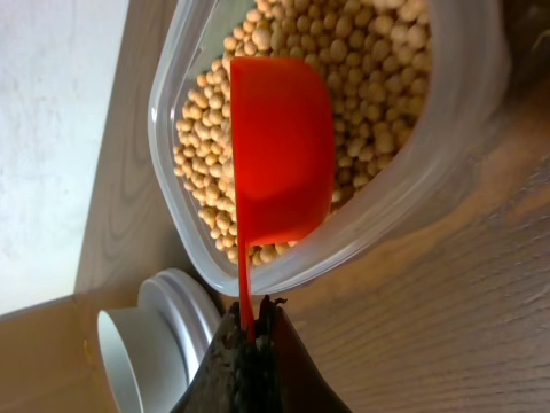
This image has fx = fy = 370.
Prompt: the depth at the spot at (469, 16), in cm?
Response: Approx. 8 cm.

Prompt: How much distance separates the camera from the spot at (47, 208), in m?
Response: Approx. 0.61 m.

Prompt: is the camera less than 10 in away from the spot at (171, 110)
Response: Yes.

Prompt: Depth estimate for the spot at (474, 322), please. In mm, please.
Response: Approx. 162 mm.

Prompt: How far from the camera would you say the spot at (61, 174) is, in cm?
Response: Approx. 55 cm.

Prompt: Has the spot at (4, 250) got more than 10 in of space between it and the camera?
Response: Yes.

